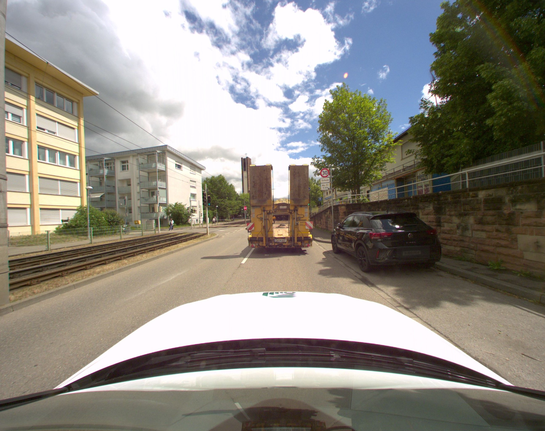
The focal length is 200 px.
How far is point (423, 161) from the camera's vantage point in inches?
399

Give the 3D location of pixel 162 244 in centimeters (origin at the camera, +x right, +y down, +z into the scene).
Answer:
(-737, 191, 1314)

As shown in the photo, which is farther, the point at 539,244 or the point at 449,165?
the point at 449,165

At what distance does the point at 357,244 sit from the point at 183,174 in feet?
133

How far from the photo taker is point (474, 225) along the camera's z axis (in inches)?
196

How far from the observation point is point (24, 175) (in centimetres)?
1625

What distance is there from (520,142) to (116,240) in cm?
2269

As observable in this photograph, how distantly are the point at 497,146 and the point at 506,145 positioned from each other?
0.23 m

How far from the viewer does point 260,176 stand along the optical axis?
7.68 meters

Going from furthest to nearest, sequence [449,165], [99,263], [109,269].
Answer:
1. [449,165]
2. [99,263]
3. [109,269]

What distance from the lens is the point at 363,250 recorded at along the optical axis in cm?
533

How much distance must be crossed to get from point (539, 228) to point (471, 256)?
5.11ft

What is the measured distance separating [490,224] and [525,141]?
472 centimetres

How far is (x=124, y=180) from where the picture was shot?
3918 centimetres

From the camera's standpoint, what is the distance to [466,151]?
25.1 ft

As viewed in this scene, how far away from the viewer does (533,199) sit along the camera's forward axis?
3.80 metres

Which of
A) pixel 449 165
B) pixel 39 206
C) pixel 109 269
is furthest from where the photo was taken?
pixel 39 206

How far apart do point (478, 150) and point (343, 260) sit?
21.8 ft

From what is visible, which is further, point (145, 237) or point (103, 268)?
point (145, 237)

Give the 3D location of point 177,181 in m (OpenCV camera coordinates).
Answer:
(-18.46, -6.14, 38.14)

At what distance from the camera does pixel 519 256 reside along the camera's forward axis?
4.11 meters

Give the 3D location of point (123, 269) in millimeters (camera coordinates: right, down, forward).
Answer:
(-4327, 1553, 5781)

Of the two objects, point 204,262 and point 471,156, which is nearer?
point 204,262
